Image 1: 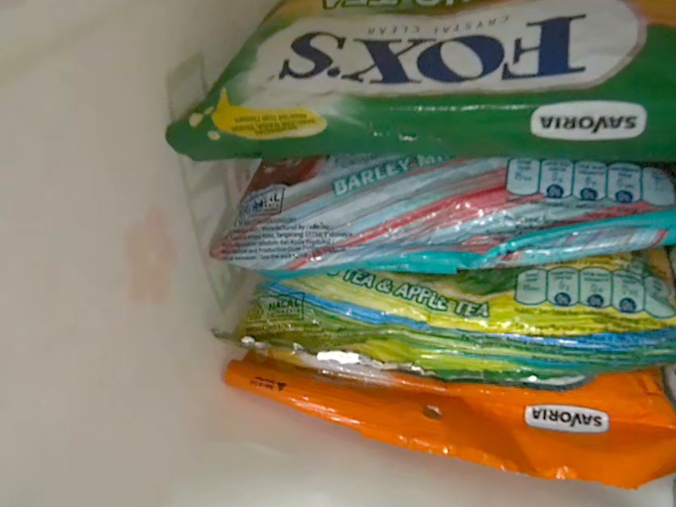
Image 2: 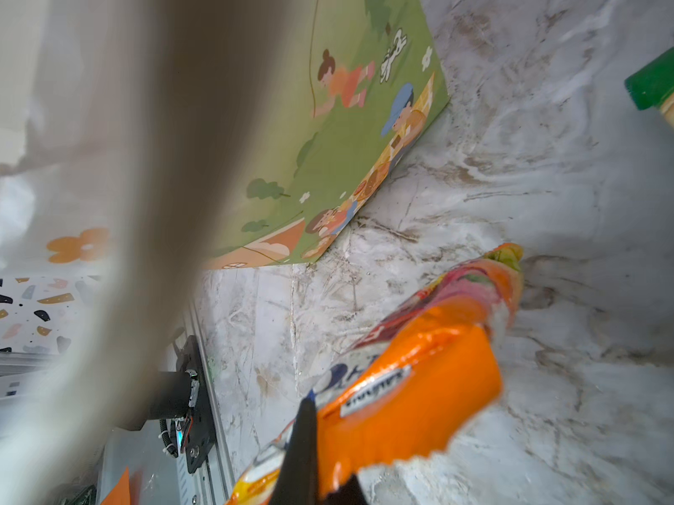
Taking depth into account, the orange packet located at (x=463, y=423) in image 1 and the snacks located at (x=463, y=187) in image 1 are 2.5in apart.
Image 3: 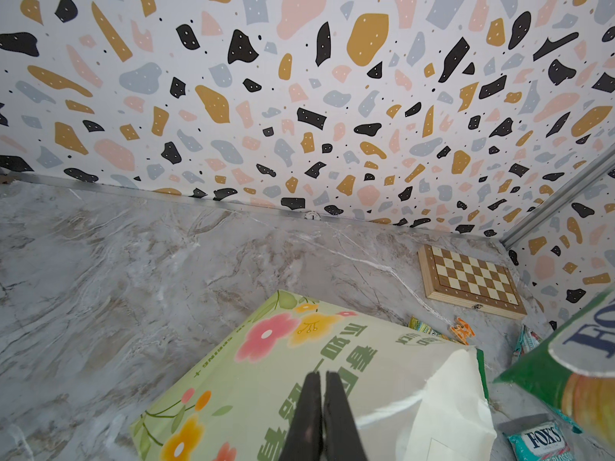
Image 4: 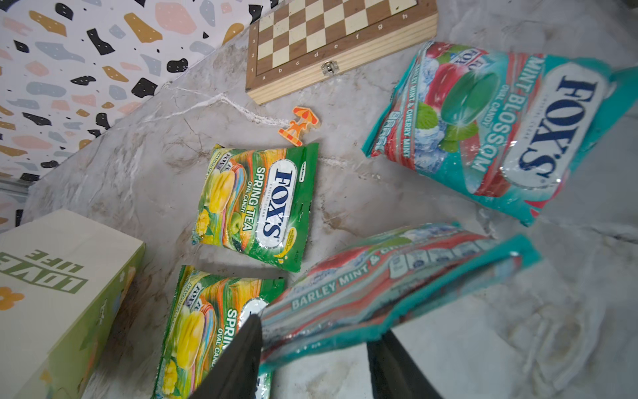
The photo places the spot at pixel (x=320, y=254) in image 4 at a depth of 9.3in.
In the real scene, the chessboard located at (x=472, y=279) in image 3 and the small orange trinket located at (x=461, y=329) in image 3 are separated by 4.7in, point to point.
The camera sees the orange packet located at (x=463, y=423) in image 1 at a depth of 7.6in.
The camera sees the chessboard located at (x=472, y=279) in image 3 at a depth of 21.9in.
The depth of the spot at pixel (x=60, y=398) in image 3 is 12.6in.
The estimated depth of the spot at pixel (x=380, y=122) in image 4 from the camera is 8.7in.
